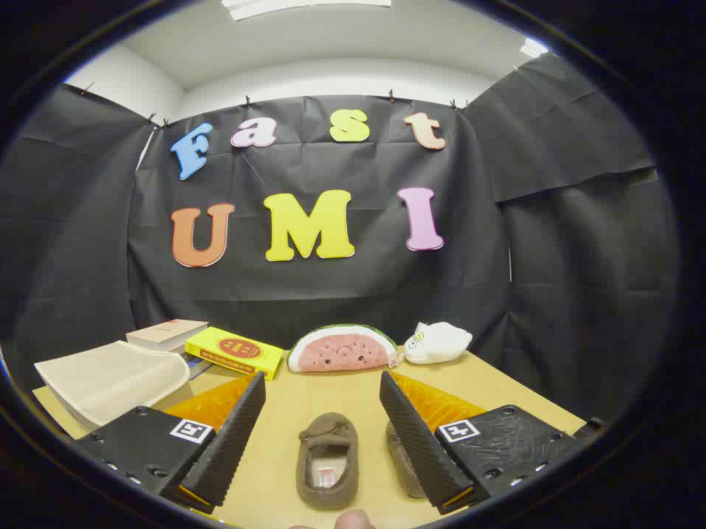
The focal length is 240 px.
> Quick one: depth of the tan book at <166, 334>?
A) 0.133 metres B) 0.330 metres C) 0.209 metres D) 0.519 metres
D
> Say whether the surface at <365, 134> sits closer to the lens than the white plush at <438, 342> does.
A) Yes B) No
B
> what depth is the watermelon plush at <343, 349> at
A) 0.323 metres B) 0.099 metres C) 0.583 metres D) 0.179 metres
C
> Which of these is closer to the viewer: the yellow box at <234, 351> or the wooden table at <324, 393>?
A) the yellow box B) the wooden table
B
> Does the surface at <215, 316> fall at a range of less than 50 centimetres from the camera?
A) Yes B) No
B
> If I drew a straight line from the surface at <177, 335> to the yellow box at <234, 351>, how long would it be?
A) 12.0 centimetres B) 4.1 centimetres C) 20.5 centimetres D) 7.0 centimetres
C
